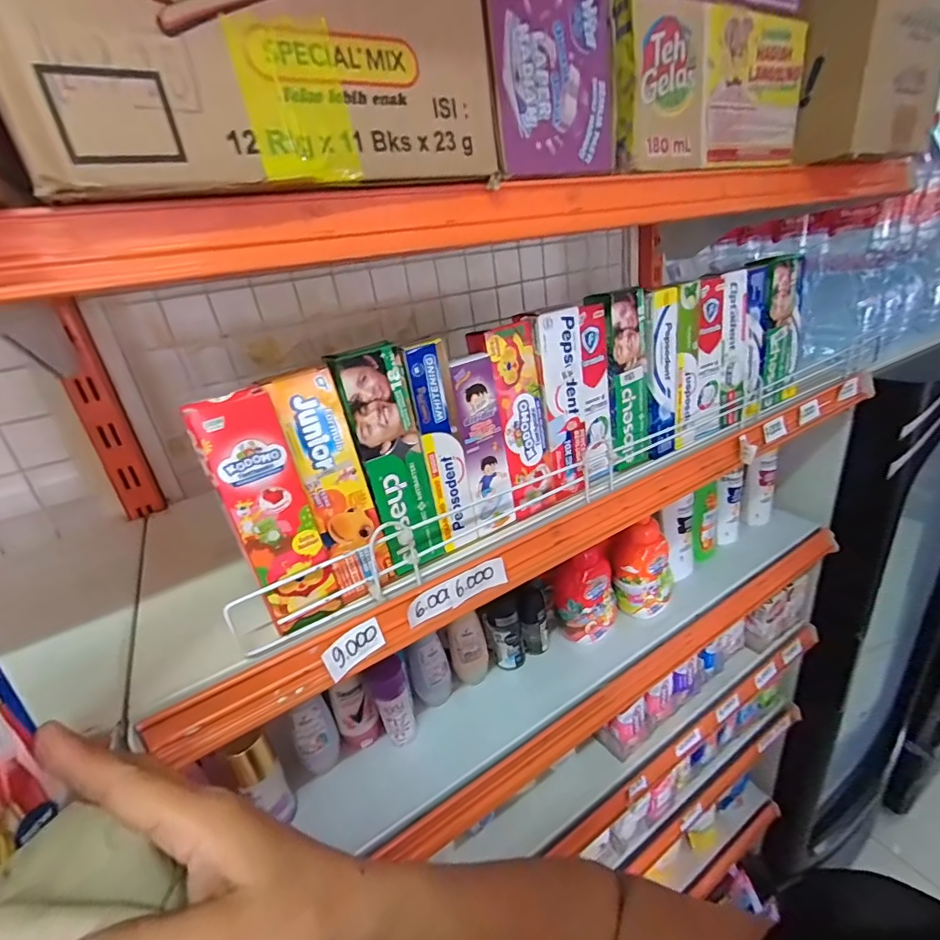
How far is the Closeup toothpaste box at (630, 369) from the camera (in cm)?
45.0
